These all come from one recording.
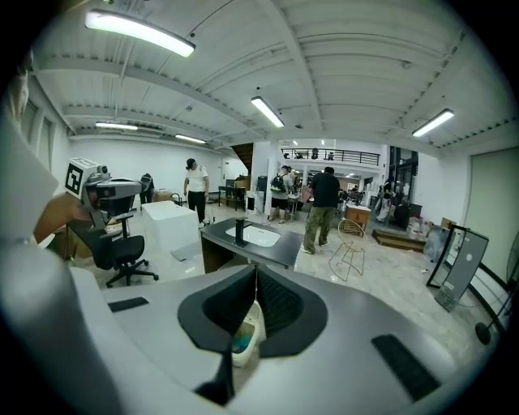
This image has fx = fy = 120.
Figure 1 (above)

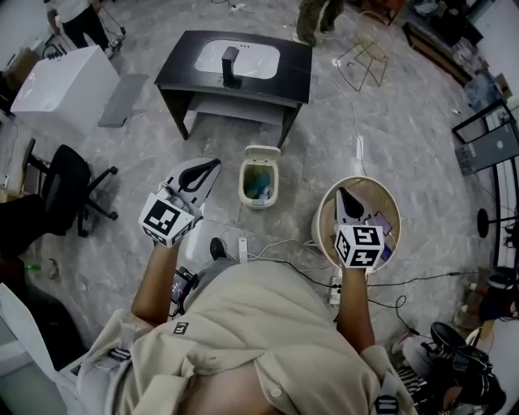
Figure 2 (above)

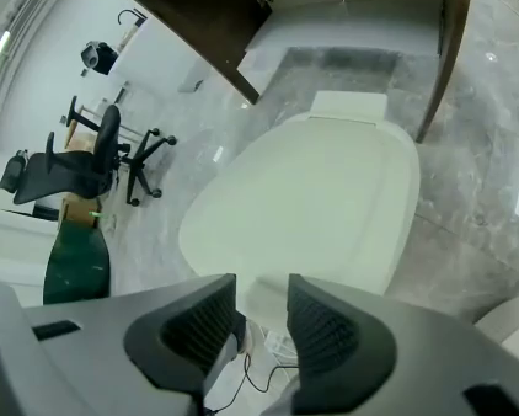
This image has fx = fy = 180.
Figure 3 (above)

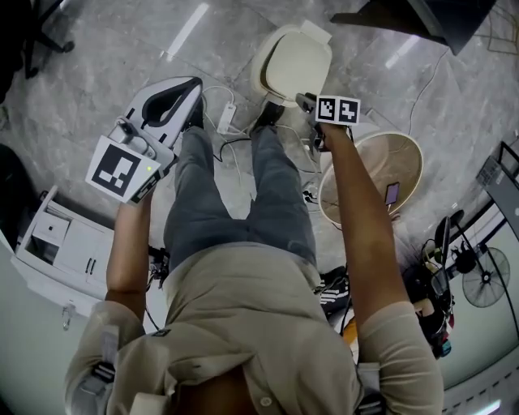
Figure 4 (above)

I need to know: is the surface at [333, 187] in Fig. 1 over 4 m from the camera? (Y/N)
N
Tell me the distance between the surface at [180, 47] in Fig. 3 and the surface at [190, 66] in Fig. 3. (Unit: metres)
roughly 0.20 m
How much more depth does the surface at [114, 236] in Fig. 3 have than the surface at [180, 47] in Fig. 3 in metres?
roughly 0.43 m
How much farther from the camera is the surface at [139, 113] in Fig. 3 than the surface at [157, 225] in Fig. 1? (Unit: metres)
0.46 m
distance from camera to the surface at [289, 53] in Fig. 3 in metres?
roughly 0.78 m
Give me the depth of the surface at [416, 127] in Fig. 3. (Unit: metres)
roughly 0.45 m
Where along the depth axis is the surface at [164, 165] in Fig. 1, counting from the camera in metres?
roughly 3.93 m
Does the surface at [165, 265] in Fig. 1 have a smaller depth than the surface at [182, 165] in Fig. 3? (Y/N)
N
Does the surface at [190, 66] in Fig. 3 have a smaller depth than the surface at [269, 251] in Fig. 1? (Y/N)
N
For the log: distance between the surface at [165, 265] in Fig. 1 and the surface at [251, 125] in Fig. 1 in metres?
roughly 3.93 m
